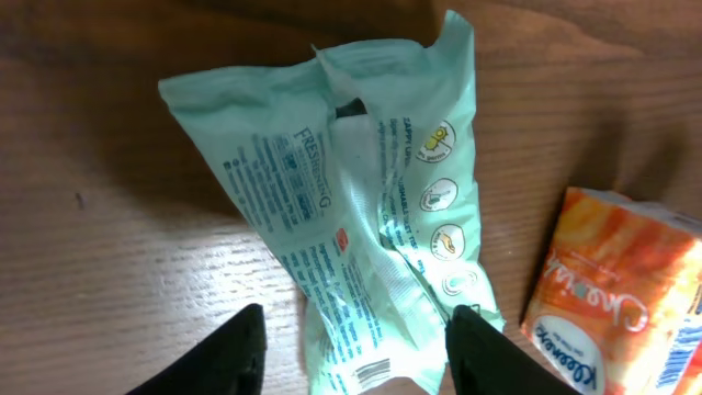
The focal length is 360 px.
**Question:** gripper axis vs the printed barcode at column 371, row 373: inside 0.6 in?
**Answer:** Nope.

**Question:** how far do I still have to push forward to be even with the long red packet at column 612, row 323
In inches, please. Leave out the unit.
**Answer:** 0.8

**Question:** Which way, and how far, should the hand shift sideways to be centered on the long red packet at column 612, row 323 in inches? Leave out the unit. Count left as positive.
**Answer:** -3.6

**Question:** How far off is the printed barcode at column 371, row 373 from whoever took this picture in inches? Leave out the unit.
**Answer:** 4.5

**Question:** How far is the long red packet at column 612, row 323 from the tool's pointing line, up or down, in the wrist camera image in inches? Leave out the unit. Positive means up.
**Answer:** -0.8

